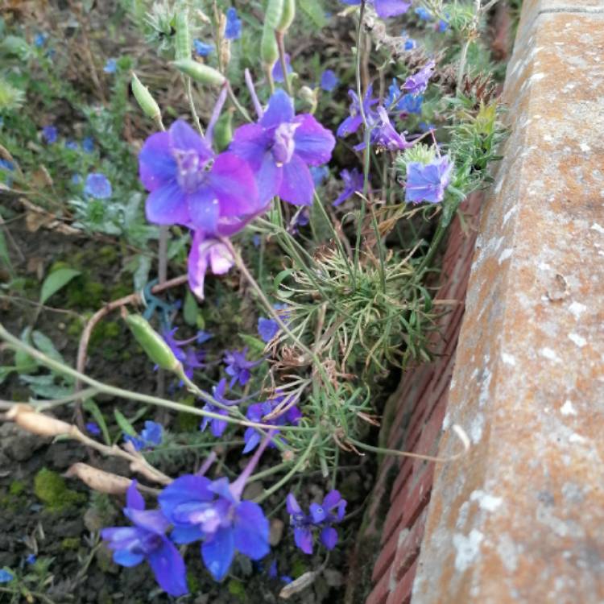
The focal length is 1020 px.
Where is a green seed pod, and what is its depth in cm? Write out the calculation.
Location: (152, 343)
Edges: (128, 315), (176, 372)
Size in pixels = √((176 - 128)² + (372 - 315)²) = 75 px
Real size ≈ 1.8 cm
Distance from the camera = focal length · real size / size in pixels = 1020 · 1.8 / 75 = 24.5 cm
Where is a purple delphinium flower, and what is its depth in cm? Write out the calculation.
Location: (217, 518)
Edges: (170, 484), (266, 553)
Size in pixels = √((266 - 170)² + (553 - 484)²) = 118 px
Real size ≈ 2.8 cm
Distance from the camera = focal length · real size / size in pixels = 1020 · 2.8 / 118 = 24.2 cm
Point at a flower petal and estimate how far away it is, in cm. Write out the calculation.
Location: (251, 530)
Edges: (246, 501), (256, 559)
Size in pixels = √((256 - 246)² + (559 - 501)²) = 59 px
Real size ≈ 1.4 cm
Distance from the camera = focal length · real size / size in pixels = 1020 · 1.4 / 59 = 24.2 cm
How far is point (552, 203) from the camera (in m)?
0.27
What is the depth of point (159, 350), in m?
0.25
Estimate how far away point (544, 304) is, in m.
0.25
